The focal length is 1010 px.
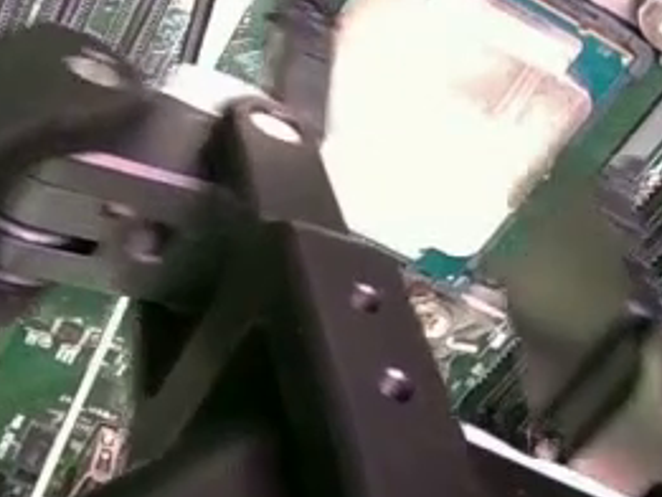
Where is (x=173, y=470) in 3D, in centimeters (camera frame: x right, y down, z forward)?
(-1.1, 1.6, 7.2)

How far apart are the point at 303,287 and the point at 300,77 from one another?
5.0cm

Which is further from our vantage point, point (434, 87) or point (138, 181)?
point (434, 87)

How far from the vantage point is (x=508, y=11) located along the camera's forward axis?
149 mm

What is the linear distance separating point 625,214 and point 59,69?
0.083m

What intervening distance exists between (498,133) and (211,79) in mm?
56

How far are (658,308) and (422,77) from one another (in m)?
0.052

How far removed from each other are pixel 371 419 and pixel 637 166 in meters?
0.111

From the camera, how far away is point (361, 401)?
0.075 metres

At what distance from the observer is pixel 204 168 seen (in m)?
0.107

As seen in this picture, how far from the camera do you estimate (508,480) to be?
85 millimetres

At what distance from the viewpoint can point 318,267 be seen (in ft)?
0.282

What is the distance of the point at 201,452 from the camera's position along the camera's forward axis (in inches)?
2.93

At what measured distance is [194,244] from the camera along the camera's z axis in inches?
4.11

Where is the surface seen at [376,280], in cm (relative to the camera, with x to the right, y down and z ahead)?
(0.4, 0.3, 8.9)

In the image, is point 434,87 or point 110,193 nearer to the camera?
point 110,193

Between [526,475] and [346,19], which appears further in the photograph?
[346,19]

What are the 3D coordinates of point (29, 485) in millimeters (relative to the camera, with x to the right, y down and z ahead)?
(-68, 53, 231)

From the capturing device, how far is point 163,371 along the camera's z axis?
4.14 inches

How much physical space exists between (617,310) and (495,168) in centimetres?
4.2

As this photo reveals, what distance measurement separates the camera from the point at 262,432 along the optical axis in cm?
7.8
